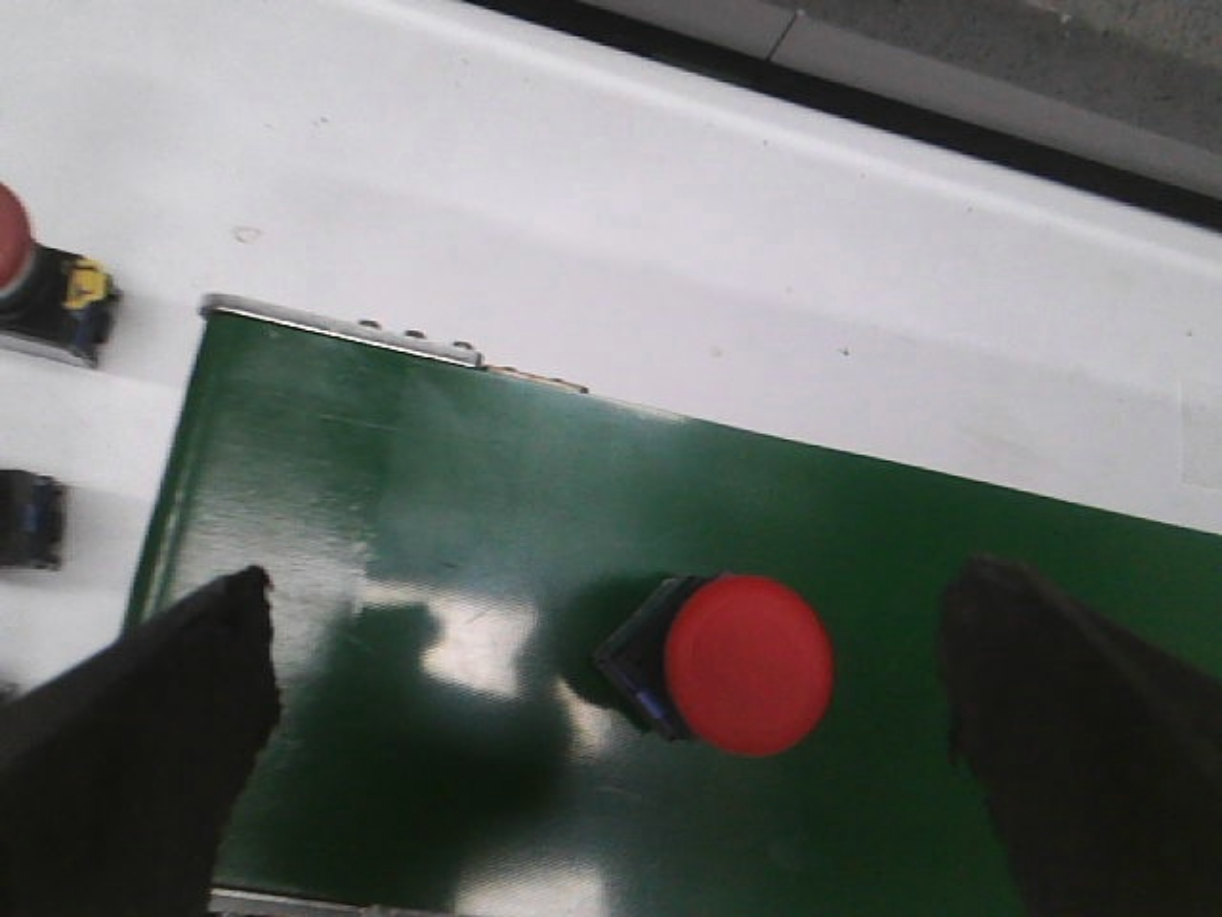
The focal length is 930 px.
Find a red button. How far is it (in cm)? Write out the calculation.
Location: (749, 648)
Endpoints: (749, 575), (749, 753)
Span in pixels = 753 - 575 = 178 px
True span ≈ 3.4 cm
Distance = focal length * true span / span in pixels = 930 * 3.4 / 178 = 17.8 cm
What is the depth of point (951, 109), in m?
0.396
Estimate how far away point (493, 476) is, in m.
0.270
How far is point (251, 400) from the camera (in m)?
0.259
